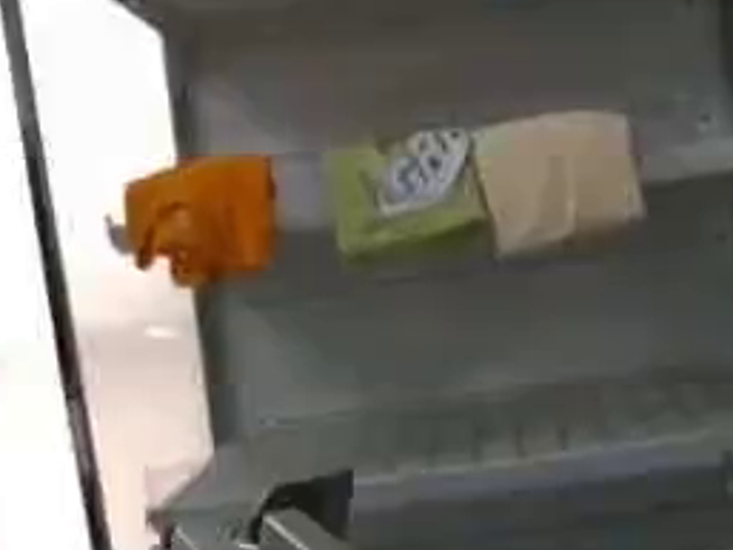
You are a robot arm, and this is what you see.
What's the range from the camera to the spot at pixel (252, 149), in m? Roughly 1.63 m.
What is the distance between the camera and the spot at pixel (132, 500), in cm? Its depth is about 189 cm.
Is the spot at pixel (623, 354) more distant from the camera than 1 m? yes
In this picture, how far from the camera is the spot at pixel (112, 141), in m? The depth is 1.85 m.
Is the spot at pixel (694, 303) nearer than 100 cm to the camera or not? no
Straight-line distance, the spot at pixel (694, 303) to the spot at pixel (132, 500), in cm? Just about 112 cm.
